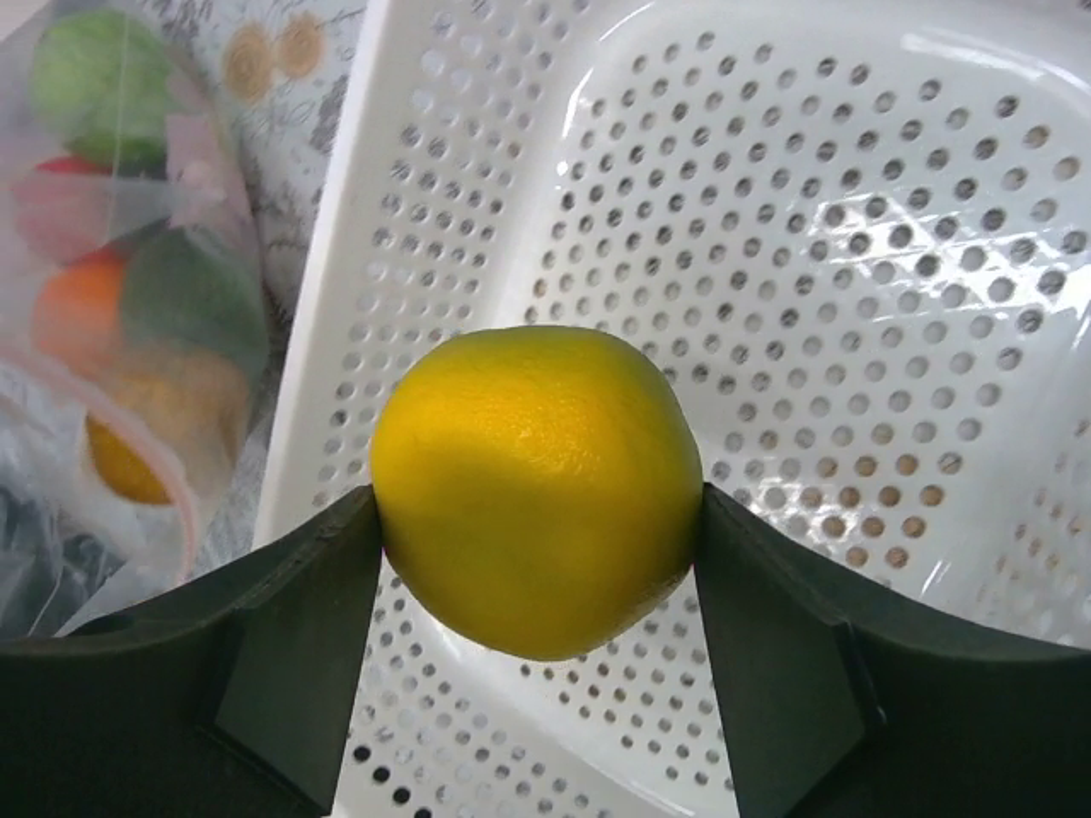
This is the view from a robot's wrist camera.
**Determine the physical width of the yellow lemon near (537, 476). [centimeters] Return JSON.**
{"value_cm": 6.5}

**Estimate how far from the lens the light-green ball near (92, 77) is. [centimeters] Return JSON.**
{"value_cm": 31.4}

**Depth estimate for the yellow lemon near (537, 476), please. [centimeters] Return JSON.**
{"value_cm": 11.8}

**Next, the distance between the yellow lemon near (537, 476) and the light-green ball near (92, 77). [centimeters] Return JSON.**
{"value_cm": 33.6}

